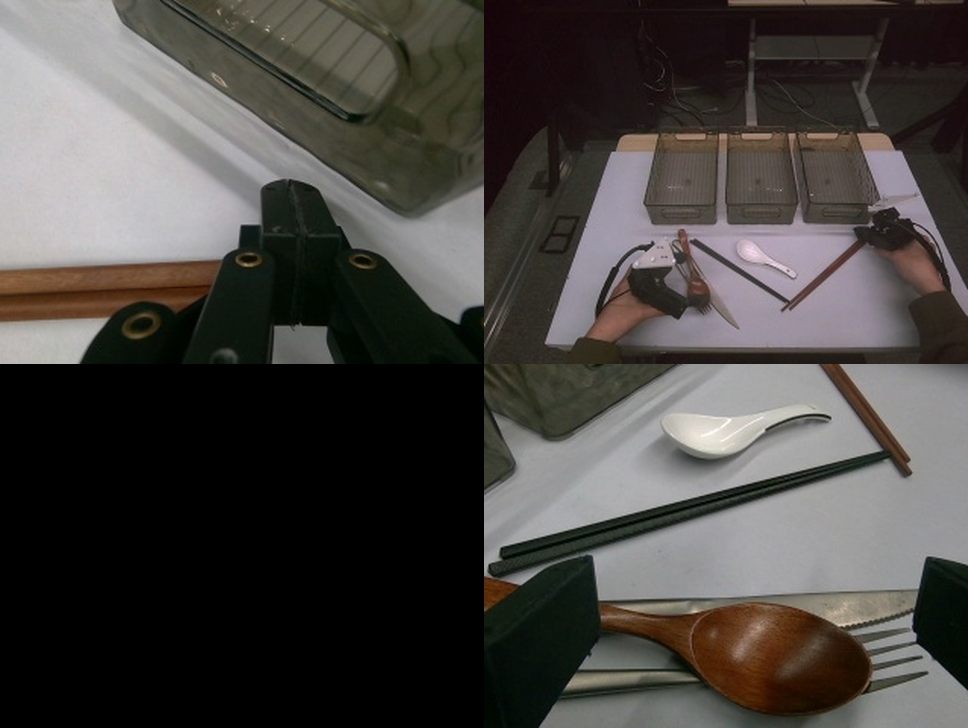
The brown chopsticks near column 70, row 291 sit 10 cm from the camera.
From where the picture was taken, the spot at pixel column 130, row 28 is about 14 cm away.
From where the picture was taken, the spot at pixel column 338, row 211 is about 12 cm away.
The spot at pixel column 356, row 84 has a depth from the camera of 13 cm.
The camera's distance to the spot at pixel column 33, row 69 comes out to 14 cm.
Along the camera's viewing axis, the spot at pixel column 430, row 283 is 10 cm out.
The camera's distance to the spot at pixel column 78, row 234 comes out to 11 cm.
